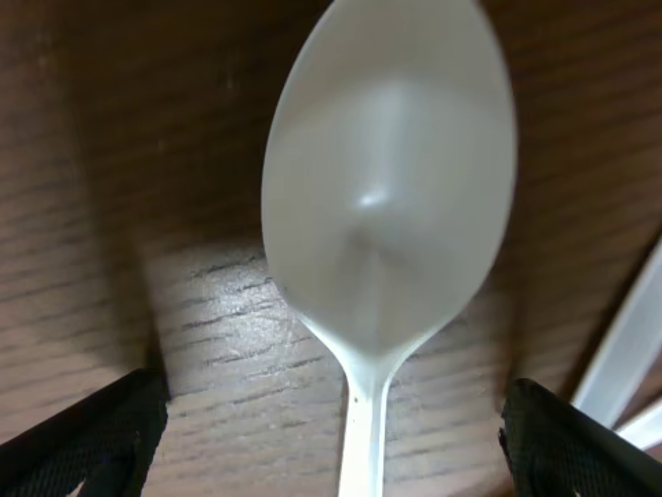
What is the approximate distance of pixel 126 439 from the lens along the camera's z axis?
8.7 cm

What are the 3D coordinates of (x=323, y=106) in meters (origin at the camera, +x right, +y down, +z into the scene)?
(-0.001, -0.022, 0.068)

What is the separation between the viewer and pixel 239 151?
75 millimetres

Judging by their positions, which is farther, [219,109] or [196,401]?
[196,401]

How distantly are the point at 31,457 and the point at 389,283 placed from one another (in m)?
0.06

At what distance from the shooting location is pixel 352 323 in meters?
0.08

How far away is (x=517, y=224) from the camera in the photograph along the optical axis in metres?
0.08

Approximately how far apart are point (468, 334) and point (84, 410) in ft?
0.24

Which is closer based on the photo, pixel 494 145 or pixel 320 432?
pixel 494 145

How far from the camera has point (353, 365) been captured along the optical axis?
3.36 inches

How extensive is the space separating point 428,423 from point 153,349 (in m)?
0.06

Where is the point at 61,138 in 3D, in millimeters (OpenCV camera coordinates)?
(-45, -18, 74)

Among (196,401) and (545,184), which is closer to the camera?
(545,184)

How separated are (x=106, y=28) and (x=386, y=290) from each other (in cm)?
6.1

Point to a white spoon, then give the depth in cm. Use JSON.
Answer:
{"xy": [384, 234], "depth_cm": 7.7}

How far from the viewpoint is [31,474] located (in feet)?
0.20

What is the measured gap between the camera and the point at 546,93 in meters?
0.07

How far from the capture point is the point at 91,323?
91 millimetres
